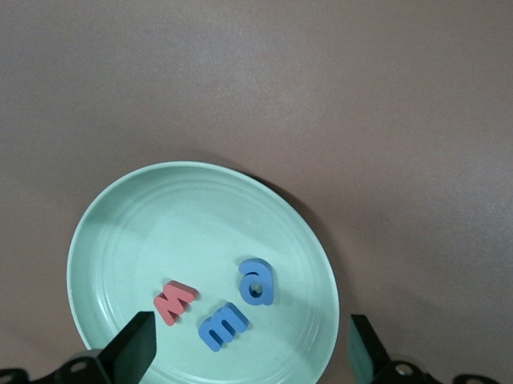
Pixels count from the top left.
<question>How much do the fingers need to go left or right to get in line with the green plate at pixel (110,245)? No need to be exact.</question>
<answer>Left by 12 cm.</answer>
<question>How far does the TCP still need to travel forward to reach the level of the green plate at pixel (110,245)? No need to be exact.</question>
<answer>9 cm.</answer>
